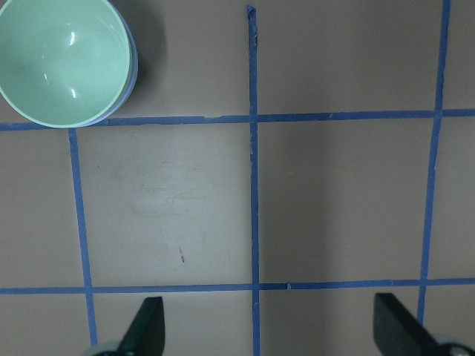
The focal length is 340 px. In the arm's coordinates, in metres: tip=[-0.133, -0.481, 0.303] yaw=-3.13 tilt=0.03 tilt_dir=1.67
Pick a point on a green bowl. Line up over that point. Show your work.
Green bowl: pixel (67, 68)
Spot straight below the gripper: (249, 189)
Offset right in the picture ~ -0.223 m
Offset up in the picture ~ 0.162 m
Picture right, in the arm's axes = (cos(yaw), sin(yaw)) = (cos(-3.13), sin(-3.13)) = (-1.000, -0.012)
Picture up, in the arm's axes = (-sin(yaw), cos(yaw)) = (0.012, -1.000)
Move = offset right * picture right + offset up * picture up = -0.223 * (-1.000, -0.012) + 0.162 * (0.012, -1.000) = (0.225, -0.159) m
Target = tip + move = (-0.133, -0.481) + (0.225, -0.159) = (0.092, -0.640) m
Length of the move = sqrt(0.225**2 + (-0.159)**2) = 0.276 m
Lined up already (within 0.02 m)? 0.276 >= 0.02, so no
